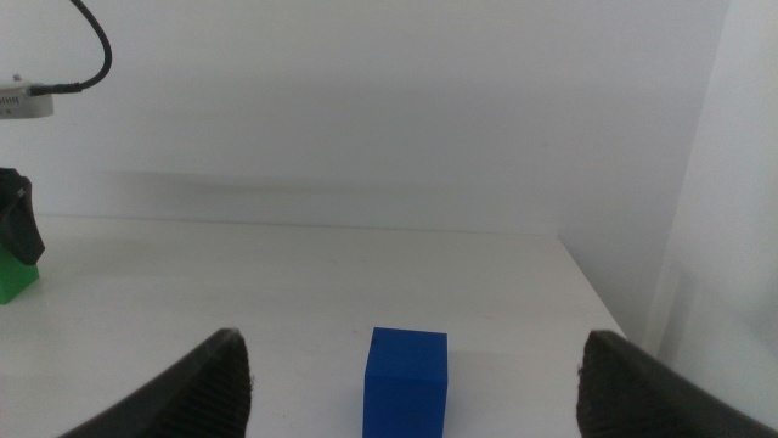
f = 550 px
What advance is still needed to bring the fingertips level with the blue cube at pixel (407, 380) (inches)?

7

